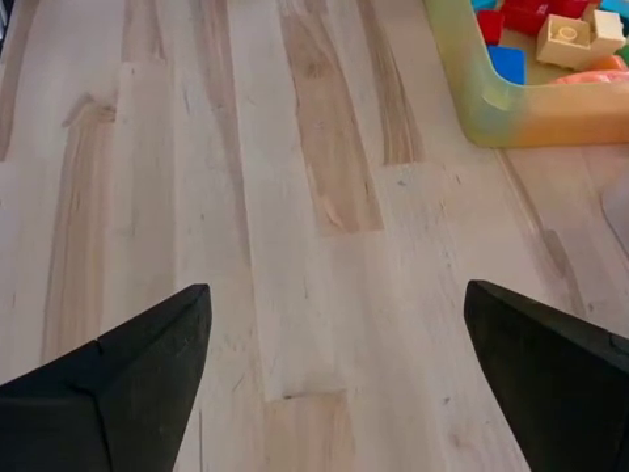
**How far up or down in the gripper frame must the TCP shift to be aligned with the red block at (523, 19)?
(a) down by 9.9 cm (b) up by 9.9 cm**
b

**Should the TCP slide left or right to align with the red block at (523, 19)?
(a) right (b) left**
a

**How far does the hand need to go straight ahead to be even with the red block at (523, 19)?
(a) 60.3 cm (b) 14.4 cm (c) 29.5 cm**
c

